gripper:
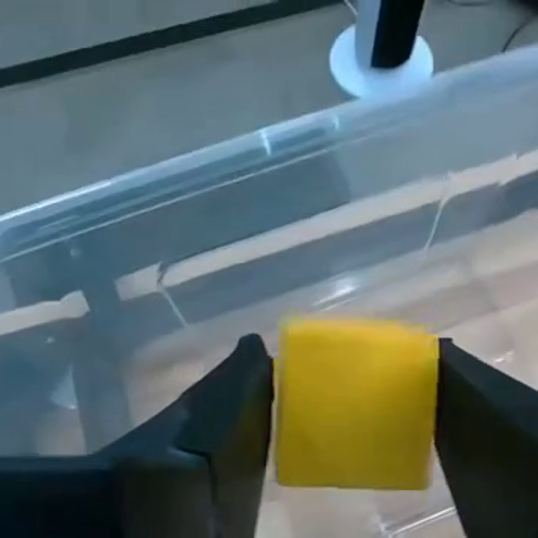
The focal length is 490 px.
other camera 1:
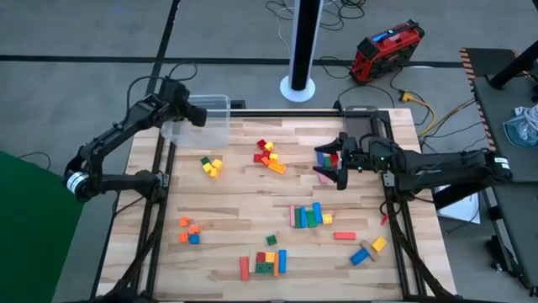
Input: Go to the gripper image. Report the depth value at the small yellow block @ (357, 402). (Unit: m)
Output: 0.088 metres
